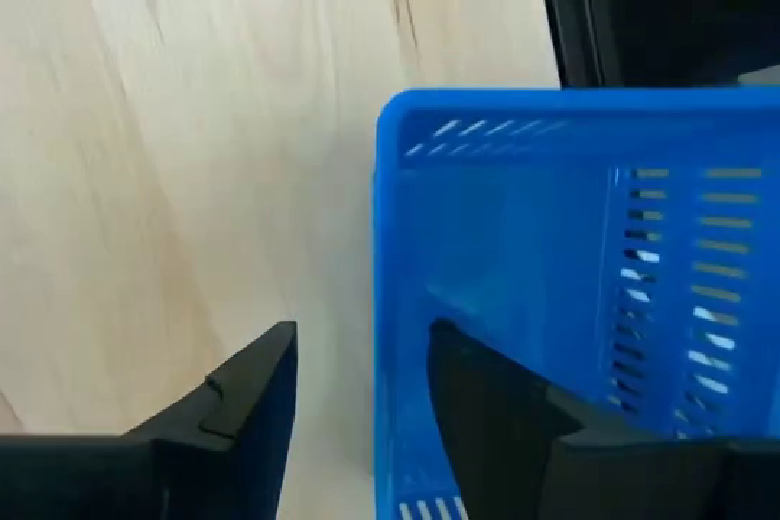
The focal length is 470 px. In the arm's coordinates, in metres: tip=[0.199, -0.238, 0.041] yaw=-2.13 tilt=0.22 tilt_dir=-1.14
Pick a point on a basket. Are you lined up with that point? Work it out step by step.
Basket: pixel (582, 275)
Where the gripper would land: (330, 286)
Offset right in the image ≈ 0.100 m
Offset up in the image ≈ 0.002 m
Image right, in the arm's axes = (cos(yaw), sin(yaw)) = (cos(-2.13), sin(-2.13)) = (-0.531, -0.848)
Image up, in the arm's axes = (-sin(yaw), cos(yaw)) = (0.848, -0.531)
Move = offset right × image right + offset up × image up = 0.100 × (-0.531, -0.848) + 0.002 × (0.848, -0.531) = (-0.051, -0.086) m
Goal = tip + move = (0.199, -0.238) + (-0.051, -0.086) = (0.148, -0.324) m
Distance to move = √((-0.051)² + (-0.086)²) = 0.100 m
Lined up (within 0.02 m)? 0.100 ≥ 0.02, so no
